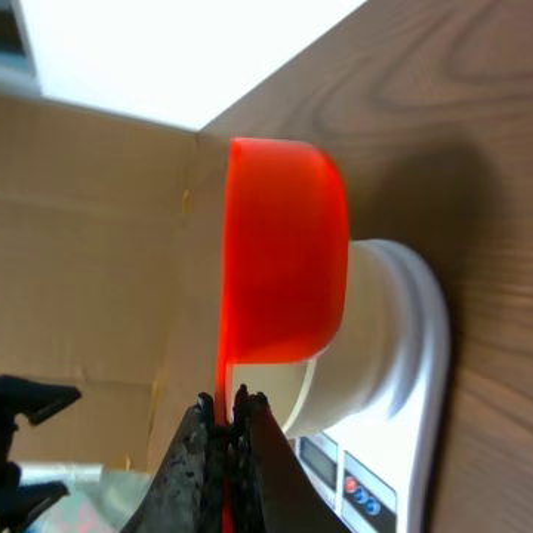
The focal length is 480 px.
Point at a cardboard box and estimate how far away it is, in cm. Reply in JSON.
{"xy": [31, 273], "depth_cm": 105.6}
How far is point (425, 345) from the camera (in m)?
0.300
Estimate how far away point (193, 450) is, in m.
0.078
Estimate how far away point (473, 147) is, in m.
0.314
